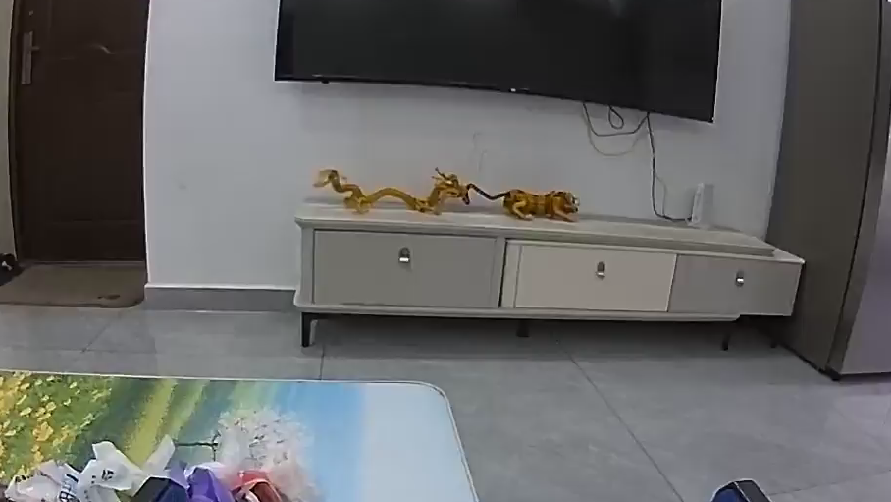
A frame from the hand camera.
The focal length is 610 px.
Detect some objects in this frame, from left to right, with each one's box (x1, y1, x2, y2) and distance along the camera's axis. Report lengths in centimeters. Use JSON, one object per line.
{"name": "white TV cabinet", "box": [295, 201, 803, 346], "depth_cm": 185.9}
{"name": "golden tiger figurine", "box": [314, 169, 477, 214], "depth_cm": 194.4}
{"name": "golden tiger figurine", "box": [467, 184, 579, 221], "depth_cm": 197.4}

